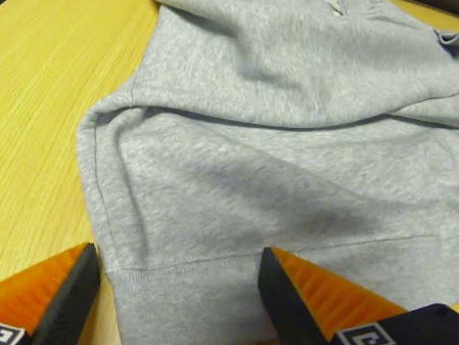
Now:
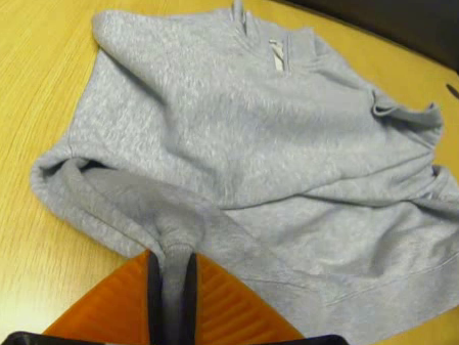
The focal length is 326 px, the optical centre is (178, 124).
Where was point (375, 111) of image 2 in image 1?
[442, 40]
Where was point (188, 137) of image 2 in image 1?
[266, 56]
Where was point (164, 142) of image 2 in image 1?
[240, 71]
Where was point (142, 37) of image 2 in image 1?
out of view
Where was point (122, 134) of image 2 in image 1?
[194, 68]
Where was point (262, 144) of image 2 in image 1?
[341, 67]
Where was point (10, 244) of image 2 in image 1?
[72, 176]
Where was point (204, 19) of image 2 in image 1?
out of view
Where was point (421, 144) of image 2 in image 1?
out of view
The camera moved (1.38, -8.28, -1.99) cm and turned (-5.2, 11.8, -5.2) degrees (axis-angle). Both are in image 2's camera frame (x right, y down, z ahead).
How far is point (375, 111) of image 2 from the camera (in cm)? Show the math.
Same point in image 1: (442, 40)
Lens distortion: too large to triangulate
Depth ≈ 30.8 cm
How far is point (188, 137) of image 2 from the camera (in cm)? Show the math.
Same point in image 1: (266, 56)
Lens distortion: too large to triangulate
Depth ≈ 24.6 cm
